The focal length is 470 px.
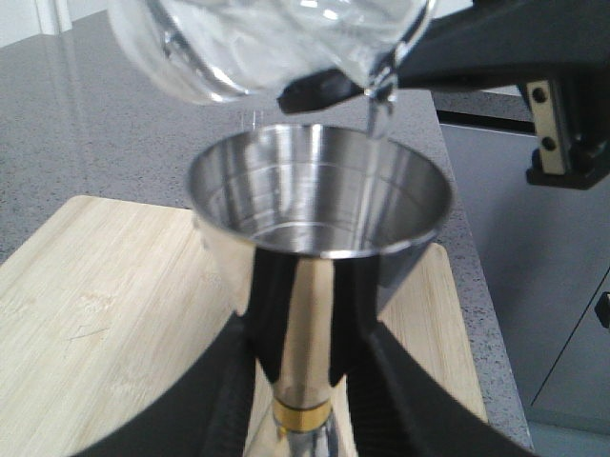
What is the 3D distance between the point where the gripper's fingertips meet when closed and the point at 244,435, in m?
0.026

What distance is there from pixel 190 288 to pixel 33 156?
25.3cm

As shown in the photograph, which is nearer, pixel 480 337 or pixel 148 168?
pixel 480 337

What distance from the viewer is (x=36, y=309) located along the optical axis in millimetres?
259

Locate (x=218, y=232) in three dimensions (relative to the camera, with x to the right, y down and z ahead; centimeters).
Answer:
(-1.3, 0.4, 7.2)

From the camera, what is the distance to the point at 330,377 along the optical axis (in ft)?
0.324

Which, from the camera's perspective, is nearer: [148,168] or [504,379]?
[504,379]

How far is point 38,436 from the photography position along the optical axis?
202 millimetres

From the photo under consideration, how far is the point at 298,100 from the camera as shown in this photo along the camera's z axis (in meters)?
0.100

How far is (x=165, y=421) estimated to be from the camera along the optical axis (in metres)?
0.068

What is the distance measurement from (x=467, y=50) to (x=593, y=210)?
86.7 centimetres

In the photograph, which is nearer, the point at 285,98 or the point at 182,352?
the point at 285,98

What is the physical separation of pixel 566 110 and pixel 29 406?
0.243 meters

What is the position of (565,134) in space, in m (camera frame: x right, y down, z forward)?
(0.075, -0.021, 0.136)

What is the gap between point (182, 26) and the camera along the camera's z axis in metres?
0.097

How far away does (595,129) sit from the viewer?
0.136 m

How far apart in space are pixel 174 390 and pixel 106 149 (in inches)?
16.89

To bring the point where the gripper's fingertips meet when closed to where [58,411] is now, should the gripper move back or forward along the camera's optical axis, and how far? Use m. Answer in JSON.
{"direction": "forward", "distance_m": 0.095}

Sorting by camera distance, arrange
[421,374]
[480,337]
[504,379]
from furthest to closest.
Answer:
[480,337], [504,379], [421,374]

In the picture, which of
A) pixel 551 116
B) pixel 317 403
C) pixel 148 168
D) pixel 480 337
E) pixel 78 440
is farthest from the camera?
pixel 148 168

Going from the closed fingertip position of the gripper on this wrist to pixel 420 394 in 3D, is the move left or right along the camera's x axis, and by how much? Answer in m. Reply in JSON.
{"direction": "right", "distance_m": 0.020}

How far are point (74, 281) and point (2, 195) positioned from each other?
0.154 meters

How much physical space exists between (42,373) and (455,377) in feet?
0.671

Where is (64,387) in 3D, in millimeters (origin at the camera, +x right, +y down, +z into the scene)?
(-113, 84, 222)

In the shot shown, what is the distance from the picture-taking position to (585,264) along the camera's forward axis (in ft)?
2.935

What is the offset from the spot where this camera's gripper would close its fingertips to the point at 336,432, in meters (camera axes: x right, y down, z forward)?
(0.008, 0.023, 0.003)

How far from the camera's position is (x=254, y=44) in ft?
0.307
